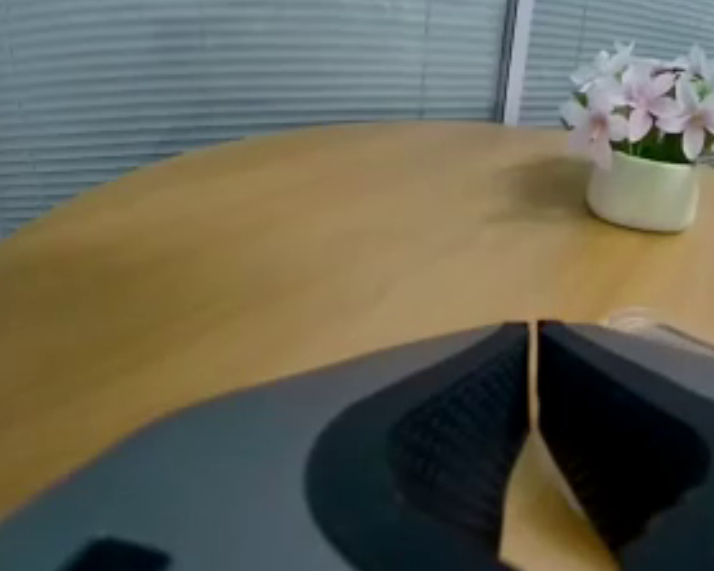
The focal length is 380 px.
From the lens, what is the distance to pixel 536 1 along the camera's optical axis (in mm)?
518

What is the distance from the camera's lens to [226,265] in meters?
0.343

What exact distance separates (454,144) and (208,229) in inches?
13.48

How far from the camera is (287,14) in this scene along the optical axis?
1.762 feet

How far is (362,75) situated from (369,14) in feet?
0.344

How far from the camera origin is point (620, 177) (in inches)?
12.14

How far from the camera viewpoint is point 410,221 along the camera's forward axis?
37.4 cm

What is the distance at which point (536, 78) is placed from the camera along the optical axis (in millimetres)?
620

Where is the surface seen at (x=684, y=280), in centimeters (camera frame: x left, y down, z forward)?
(-26.9, 1.7, 25.9)

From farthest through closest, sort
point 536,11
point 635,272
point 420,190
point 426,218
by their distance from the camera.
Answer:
point 536,11 → point 420,190 → point 426,218 → point 635,272

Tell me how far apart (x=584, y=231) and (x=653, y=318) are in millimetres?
126

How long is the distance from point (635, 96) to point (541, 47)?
45.1 centimetres

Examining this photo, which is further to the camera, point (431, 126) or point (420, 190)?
point (431, 126)

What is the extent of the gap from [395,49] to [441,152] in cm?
23.0

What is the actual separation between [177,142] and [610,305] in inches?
27.21

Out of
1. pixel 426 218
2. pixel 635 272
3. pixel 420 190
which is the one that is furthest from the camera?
pixel 420 190

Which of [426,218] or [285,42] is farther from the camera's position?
[285,42]

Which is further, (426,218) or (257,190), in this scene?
(257,190)

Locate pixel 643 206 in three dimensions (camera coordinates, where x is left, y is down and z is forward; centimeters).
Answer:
(-27.4, -6.2, 30.6)

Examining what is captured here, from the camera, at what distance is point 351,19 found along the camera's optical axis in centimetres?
54.4

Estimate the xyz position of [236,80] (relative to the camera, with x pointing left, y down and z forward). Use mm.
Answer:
(215, -308, 605)

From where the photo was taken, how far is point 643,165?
0.932 feet

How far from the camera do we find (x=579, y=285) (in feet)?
0.916
